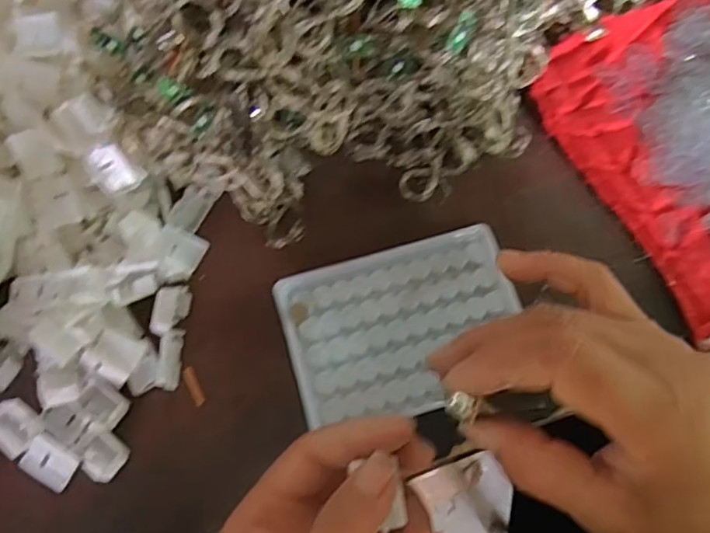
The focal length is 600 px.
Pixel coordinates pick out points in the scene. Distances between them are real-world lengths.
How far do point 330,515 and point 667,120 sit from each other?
320 millimetres

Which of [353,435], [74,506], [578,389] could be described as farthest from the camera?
[74,506]

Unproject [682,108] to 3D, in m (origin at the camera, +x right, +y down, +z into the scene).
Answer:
(0.208, -0.100, 0.381)

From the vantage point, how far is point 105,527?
1.040 ft

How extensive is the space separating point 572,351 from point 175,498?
0.771 ft

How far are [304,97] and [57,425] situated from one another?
222 millimetres

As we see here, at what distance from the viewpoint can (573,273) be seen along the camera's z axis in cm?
24.4

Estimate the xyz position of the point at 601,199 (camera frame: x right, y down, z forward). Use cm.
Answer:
(15.2, -4.1, 37.0)

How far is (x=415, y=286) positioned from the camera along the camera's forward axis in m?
0.349

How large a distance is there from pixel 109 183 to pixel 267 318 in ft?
0.389

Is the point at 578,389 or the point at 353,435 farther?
the point at 353,435

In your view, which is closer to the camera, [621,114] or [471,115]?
[471,115]

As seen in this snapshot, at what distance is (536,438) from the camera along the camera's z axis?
0.211 metres

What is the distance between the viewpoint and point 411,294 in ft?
1.139

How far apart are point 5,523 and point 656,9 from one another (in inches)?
19.87

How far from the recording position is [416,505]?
0.243 m

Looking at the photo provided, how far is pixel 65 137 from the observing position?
32.2 cm

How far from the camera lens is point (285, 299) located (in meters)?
0.345

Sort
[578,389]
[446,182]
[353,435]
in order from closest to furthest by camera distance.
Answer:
[578,389], [353,435], [446,182]

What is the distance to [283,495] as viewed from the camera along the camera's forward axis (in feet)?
0.785

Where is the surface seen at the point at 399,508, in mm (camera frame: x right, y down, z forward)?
(18, 95, 237)

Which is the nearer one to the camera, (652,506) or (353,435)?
(652,506)

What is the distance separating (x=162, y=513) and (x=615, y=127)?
35.3 centimetres
